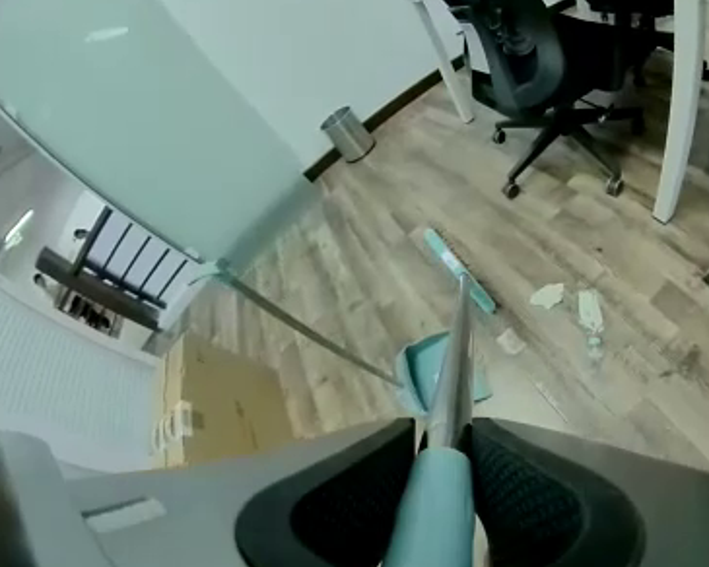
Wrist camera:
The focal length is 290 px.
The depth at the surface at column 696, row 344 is 0.40 meters.
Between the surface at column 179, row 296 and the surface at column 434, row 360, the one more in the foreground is the surface at column 434, row 360.
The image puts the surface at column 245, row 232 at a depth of 1.97 meters.
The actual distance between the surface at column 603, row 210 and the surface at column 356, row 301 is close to 1.00 meters.
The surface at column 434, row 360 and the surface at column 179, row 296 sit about 2.36 meters from each other.
